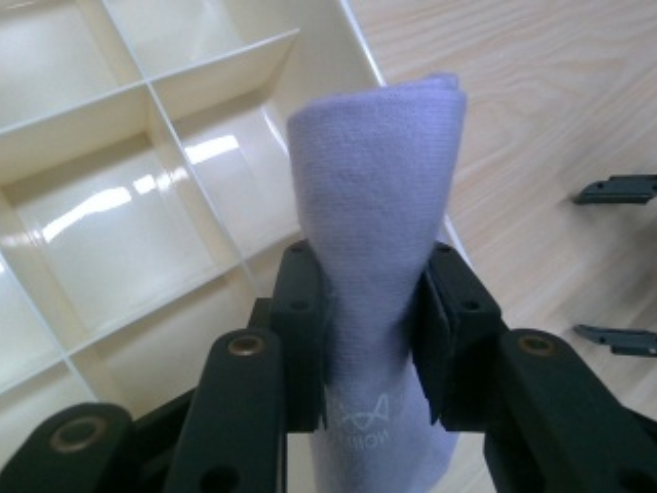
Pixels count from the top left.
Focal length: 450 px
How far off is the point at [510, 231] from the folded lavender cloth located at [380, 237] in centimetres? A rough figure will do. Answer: 20
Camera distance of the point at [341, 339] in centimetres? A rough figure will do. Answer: 9
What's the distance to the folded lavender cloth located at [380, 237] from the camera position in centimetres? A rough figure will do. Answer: 8
